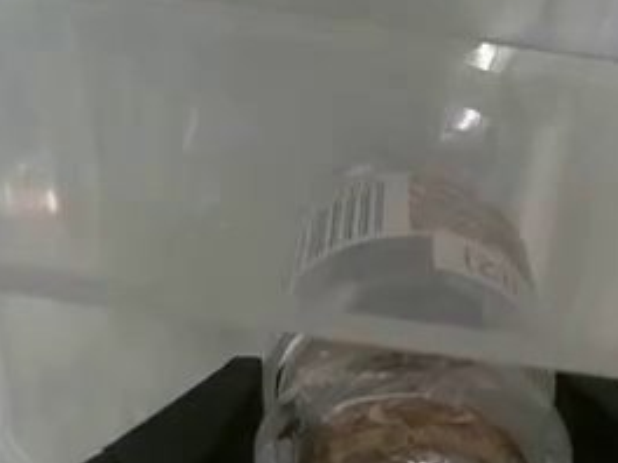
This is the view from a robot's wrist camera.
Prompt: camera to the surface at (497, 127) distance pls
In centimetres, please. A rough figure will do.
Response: 13 centimetres

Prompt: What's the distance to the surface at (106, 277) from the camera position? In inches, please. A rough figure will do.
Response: 6 inches

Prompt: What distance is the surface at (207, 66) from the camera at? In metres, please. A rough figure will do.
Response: 0.13 metres

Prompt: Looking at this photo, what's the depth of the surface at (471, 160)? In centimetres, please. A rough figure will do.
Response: 13 centimetres

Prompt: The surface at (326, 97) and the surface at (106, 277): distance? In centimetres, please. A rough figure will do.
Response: 6 centimetres

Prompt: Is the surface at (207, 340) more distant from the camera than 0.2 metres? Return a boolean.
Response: False

